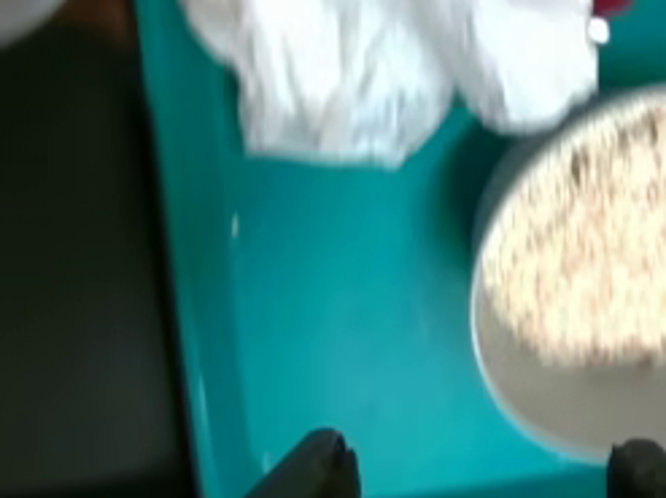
Of the surface at (x=489, y=222) and the surface at (x=432, y=429), the more distant from the viewpoint is the surface at (x=432, y=429).
Between the surface at (x=136, y=402) and the surface at (x=489, y=222), the distance is 12 cm.
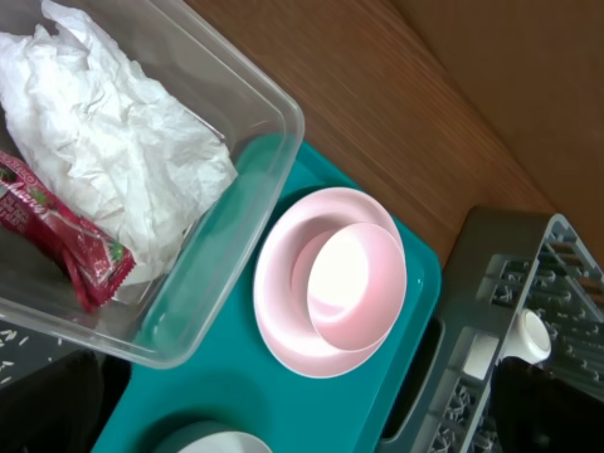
Of the surface at (x=29, y=95) and the surface at (x=238, y=341), the more distant from the viewpoint is the surface at (x=238, y=341).
Between the surface at (x=598, y=101) and the surface at (x=206, y=54), the distance is 43 cm.
